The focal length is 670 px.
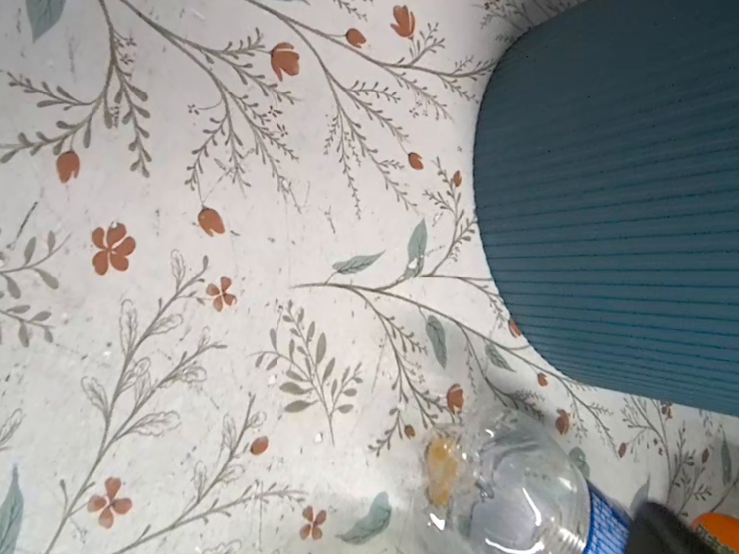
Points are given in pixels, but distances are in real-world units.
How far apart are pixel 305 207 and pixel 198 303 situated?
61mm

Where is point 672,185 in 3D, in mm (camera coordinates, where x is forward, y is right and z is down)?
(261, 111, -34)

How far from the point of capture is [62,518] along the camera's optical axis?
0.724 ft

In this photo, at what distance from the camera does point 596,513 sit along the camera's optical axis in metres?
0.294

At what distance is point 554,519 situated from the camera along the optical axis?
11.10 inches

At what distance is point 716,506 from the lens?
0.463 metres

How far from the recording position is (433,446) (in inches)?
12.45

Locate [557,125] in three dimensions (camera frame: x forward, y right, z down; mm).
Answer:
(305, 83, -65)

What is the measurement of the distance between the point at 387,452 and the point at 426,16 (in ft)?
0.634

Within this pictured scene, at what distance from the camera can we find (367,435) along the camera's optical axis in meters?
0.299

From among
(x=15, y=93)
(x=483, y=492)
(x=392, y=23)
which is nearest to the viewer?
(x=15, y=93)

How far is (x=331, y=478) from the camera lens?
286mm

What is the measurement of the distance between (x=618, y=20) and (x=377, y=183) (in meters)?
0.124

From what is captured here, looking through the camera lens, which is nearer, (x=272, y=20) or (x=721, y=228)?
(x=721, y=228)

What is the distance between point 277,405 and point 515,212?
0.464 feet

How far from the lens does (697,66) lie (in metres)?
0.253

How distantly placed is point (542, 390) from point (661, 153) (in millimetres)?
145

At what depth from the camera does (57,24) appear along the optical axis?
0.712 feet

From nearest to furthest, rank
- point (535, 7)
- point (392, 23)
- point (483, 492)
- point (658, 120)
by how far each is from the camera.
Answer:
point (658, 120)
point (483, 492)
point (392, 23)
point (535, 7)

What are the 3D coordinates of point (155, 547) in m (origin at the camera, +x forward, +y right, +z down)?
(0.240, -0.075, 0.085)

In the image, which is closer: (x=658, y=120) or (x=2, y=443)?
(x=2, y=443)

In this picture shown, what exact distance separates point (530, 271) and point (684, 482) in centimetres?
19.5

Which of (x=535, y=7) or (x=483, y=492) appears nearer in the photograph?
(x=483, y=492)
